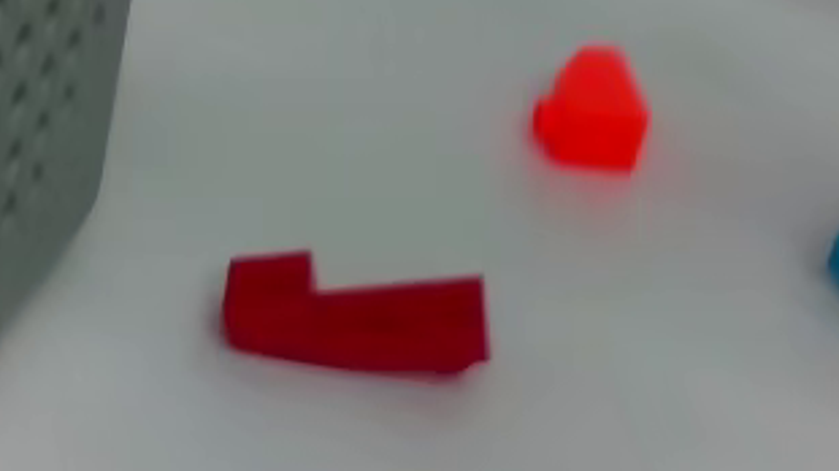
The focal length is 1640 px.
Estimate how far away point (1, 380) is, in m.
0.286
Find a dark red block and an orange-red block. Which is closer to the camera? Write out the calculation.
Dark red block: at (420, 328), depth ≈ 29.9 cm
Orange-red block: at (591, 120), depth ≈ 37.2 cm
Compare the depths: 29.9 < 37.2
Closer to the camera: dark red block
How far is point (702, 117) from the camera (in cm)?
40.7
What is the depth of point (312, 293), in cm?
30.5
